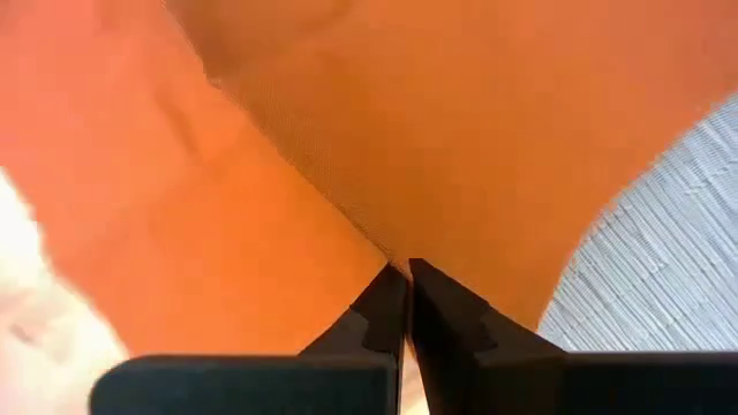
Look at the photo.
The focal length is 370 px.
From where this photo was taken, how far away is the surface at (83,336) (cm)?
~22.0 cm
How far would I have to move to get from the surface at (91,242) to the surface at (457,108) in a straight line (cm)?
~20.3 cm
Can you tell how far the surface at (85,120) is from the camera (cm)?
~18.7 cm
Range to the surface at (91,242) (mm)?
~201 mm
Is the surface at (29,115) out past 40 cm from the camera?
no
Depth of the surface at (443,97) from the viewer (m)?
~0.159 m
